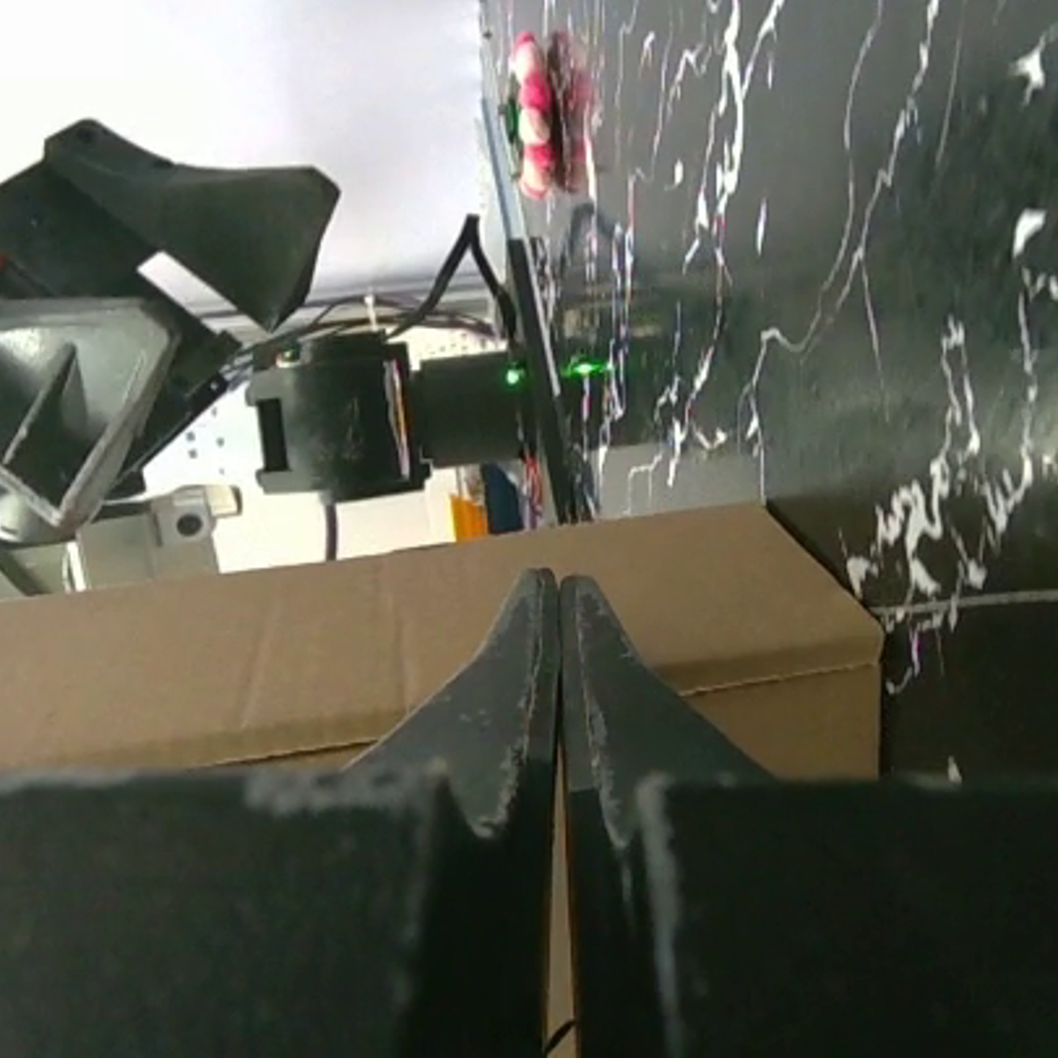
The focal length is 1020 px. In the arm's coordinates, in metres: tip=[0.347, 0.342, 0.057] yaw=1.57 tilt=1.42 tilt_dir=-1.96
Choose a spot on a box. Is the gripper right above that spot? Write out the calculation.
Box: pixel (285, 665)
Going straight down, the gripper lands at: (874, 542)
Error right in the image ≈ -0.005 m
Error up in the image ≈ -0.015 m
Image right, in the arm's axes = (cos(yaw), sin(yaw)) = (cos(1.57), sin(1.57)) = (0.001, 1.000)
Image up, in the arm's axes = (-sin(yaw), cos(yaw)) = (-1.000, 0.001)
Move = error right × image right + error up × image up = -0.005 × (0.001, 1.000) + (-0.015) × (-1.000, 0.001) = (0.015, -0.005) m
Goal = tip + move = (0.347, 0.342) + (0.015, -0.005) = (0.362, 0.337) m
Distance to move = √(0.015² + (-0.005)²) = 0.016 m
Lined up (within 0.02 m)? 0.016 < 0.02, so yes
